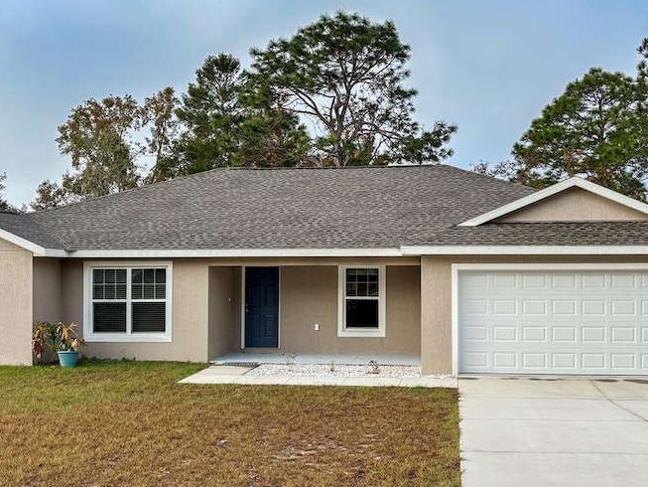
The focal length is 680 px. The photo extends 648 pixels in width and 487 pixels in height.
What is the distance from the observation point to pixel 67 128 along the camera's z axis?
38.0 m

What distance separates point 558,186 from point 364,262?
443 centimetres

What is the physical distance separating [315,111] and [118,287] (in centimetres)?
2020

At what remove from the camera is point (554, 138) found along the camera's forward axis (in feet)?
104

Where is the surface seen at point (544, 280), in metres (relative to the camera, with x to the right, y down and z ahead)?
(4.12, 0.69, 12.70)

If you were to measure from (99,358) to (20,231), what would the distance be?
3200 mm

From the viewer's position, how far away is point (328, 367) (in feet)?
45.5

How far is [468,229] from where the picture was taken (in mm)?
13435

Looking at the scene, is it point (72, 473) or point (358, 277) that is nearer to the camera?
point (72, 473)

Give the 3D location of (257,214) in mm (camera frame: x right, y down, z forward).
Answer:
(-1625, -723, 16472)

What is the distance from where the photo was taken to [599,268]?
12.5 metres

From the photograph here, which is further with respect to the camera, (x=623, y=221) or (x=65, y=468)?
(x=623, y=221)

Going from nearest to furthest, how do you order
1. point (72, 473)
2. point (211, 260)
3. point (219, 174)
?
point (72, 473)
point (211, 260)
point (219, 174)

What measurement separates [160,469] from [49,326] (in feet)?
28.1

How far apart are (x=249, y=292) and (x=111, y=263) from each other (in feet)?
11.0

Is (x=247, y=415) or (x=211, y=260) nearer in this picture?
(x=247, y=415)

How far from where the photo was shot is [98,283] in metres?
15.1

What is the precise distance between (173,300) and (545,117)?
941 inches

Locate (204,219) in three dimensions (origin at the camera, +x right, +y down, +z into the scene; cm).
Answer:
(-286, -59, 1620)

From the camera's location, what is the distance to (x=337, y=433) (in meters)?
8.24

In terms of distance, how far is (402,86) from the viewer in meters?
32.9

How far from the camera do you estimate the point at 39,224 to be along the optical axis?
15825 mm

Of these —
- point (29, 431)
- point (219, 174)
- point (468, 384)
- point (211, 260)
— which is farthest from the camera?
point (219, 174)
